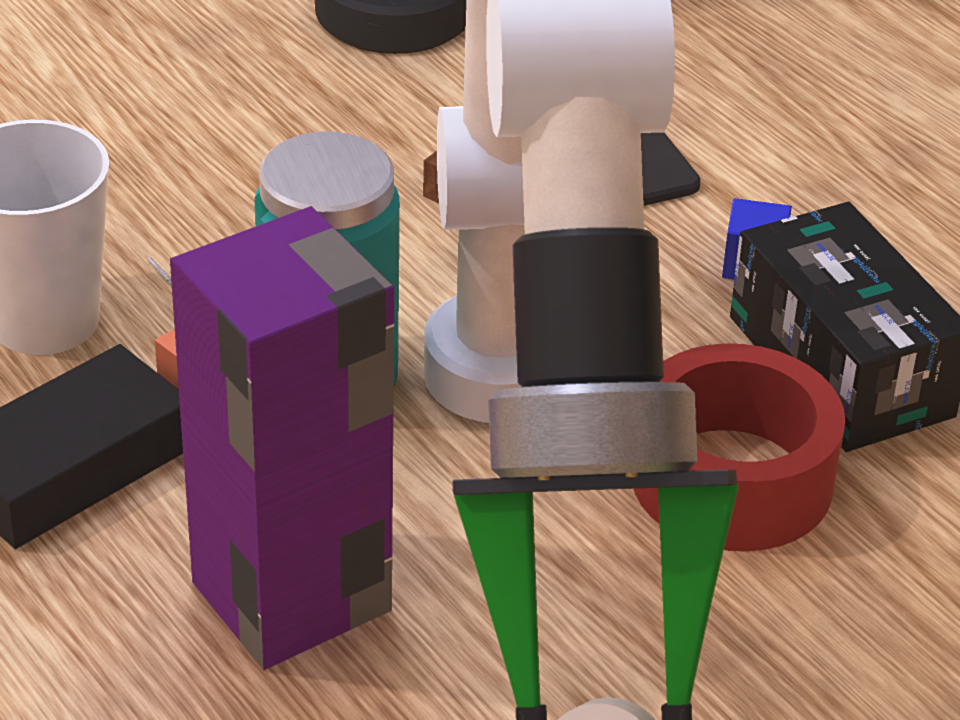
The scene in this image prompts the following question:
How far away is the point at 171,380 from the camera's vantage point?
1233 mm

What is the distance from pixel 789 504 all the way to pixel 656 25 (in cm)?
34.5

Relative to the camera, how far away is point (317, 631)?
112.6cm

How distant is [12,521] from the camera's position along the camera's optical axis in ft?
3.813

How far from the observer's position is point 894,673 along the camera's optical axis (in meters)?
1.130

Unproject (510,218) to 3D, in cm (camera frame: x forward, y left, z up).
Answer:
(117.9, -1.5, 7.0)

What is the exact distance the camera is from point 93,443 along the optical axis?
118.7 centimetres

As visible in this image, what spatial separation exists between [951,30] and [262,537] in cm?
70.8

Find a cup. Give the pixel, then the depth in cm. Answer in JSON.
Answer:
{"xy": [52, 238], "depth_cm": 122.8}

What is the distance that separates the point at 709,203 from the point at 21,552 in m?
0.471

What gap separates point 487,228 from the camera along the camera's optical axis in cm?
119.1

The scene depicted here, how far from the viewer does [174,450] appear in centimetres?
122.4

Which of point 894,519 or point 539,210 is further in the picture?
point 894,519

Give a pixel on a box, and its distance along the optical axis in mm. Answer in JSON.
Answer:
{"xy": [83, 441], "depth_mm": 1188}

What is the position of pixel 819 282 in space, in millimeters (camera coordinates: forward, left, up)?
(1257, -179, 41)

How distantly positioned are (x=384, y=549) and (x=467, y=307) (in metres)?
0.166

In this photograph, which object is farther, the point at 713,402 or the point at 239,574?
the point at 713,402

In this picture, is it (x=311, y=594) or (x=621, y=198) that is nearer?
(x=621, y=198)

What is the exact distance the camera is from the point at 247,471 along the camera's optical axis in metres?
1.043
